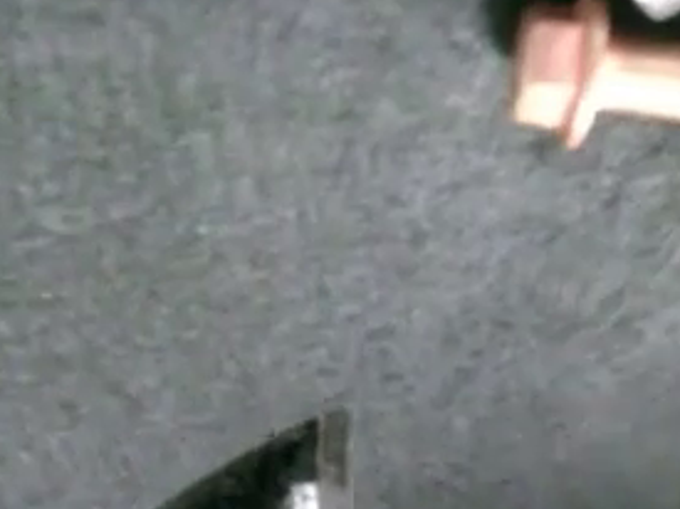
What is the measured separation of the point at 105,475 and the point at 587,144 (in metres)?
0.110

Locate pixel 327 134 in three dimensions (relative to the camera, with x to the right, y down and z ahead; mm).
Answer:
(-2, -18, 166)

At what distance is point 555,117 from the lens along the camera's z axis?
0.148 meters

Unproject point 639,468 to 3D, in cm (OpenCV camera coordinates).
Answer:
(5.1, 3.7, 18.7)

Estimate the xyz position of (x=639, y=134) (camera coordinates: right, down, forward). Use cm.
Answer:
(4.2, -1.7, 15.7)

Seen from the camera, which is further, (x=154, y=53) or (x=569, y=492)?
(x=569, y=492)

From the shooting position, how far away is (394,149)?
0.541 feet

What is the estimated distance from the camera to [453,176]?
16.5 cm

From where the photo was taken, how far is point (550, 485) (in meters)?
0.192

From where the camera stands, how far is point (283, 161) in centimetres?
16.9

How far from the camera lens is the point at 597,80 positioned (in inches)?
5.60

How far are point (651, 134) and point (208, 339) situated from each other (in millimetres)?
80

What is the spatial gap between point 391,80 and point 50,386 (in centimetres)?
8.6

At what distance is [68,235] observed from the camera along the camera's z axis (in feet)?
0.601

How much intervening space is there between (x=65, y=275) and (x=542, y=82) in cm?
8.7

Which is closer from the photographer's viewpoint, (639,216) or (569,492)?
(639,216)

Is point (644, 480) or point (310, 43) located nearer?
point (310, 43)

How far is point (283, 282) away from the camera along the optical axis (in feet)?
0.592

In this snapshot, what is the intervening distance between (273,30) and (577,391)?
2.98 inches

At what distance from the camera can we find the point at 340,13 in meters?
0.156

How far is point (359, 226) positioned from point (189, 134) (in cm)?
2.9
